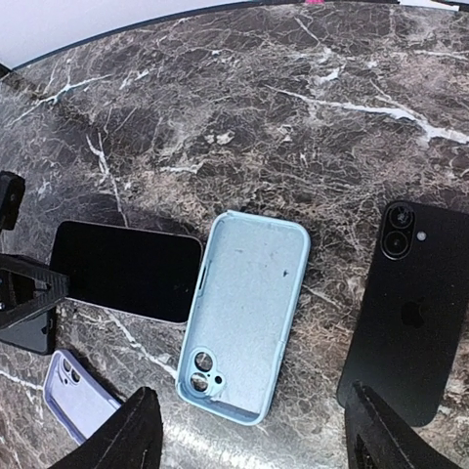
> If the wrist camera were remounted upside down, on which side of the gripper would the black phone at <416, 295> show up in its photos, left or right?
left
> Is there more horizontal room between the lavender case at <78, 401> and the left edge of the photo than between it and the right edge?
no
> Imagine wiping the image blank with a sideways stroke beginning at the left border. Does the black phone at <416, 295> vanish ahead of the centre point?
no
